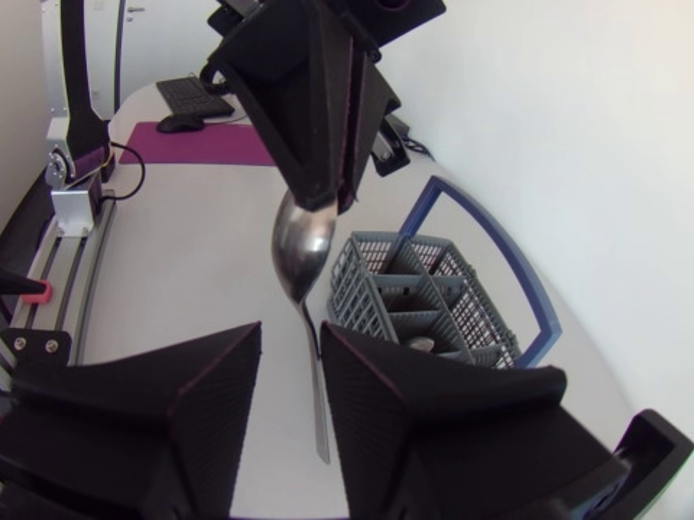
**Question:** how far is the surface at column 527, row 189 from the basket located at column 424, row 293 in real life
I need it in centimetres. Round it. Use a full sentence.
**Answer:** A straight line from the basket located at column 424, row 293 to the surface at column 527, row 189 would be 59 centimetres long.

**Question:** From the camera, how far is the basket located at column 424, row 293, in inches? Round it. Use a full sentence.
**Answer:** Measured from the camera, the basket located at column 424, row 293 is 14 inches away.

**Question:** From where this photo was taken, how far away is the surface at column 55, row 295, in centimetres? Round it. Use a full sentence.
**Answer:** In camera coordinates, the surface at column 55, row 295 has a depth of 25 centimetres.

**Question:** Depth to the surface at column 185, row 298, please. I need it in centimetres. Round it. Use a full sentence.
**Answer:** The surface at column 185, row 298 lies at roughly 37 centimetres from the camera.

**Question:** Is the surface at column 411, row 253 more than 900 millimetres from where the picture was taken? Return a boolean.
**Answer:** false

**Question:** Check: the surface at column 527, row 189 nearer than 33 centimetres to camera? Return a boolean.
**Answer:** false

